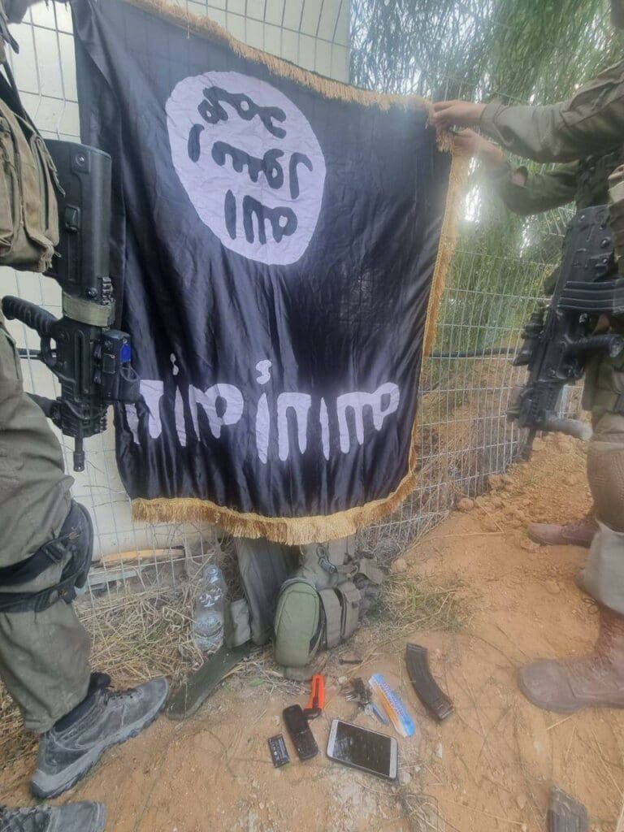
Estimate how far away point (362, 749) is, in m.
1.17
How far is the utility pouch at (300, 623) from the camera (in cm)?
142.0
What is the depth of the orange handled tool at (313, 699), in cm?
131.3
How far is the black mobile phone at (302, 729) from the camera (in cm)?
121.0
